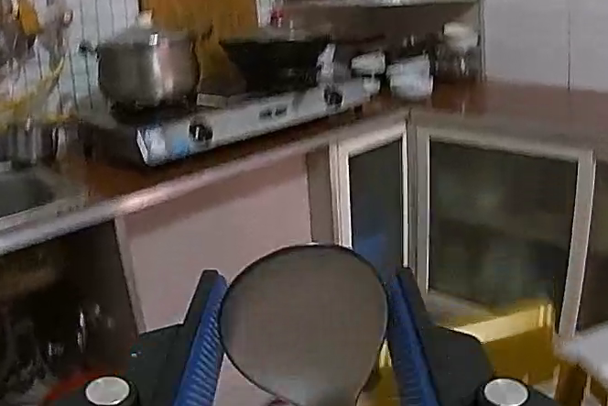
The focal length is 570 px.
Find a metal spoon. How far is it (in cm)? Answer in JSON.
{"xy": [301, 323], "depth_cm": 11.8}
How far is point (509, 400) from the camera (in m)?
0.074
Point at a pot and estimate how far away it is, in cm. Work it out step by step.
Pixel: (148, 66)
Endpoints: (100, 88), (195, 45)
Apparent size = sqrt((195 - 100)^2 + (88 - 45)^2) = 104 px
Real size ≈ 24.6 cm
Distance = focal length * real size / apparent size = 570 * 24.6 / 104 = 134.8 cm
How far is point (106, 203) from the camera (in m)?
0.995
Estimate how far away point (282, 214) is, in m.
1.400
